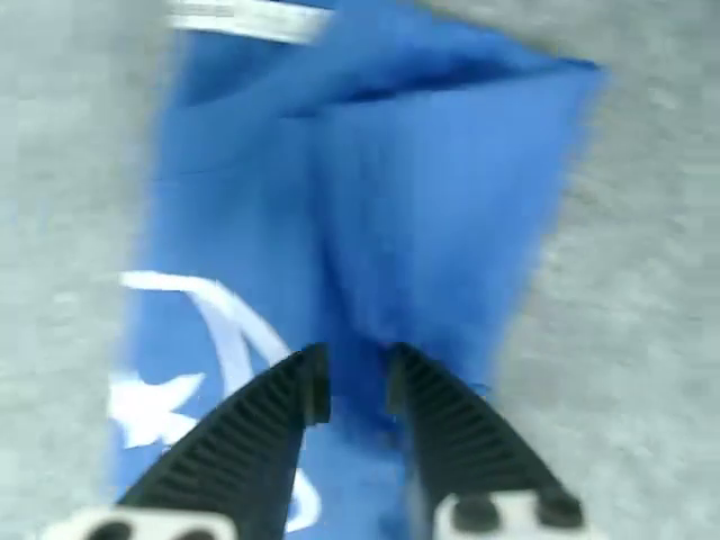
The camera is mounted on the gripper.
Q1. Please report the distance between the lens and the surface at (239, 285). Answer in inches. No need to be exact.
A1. approximately 7 in

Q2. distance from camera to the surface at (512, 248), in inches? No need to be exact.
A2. approximately 6 in

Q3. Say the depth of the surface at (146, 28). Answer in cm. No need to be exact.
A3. approximately 16 cm

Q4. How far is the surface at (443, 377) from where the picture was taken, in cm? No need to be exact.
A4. approximately 12 cm

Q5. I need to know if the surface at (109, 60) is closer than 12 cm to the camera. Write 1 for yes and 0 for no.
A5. 0

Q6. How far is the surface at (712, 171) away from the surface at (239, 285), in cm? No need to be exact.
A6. approximately 15 cm

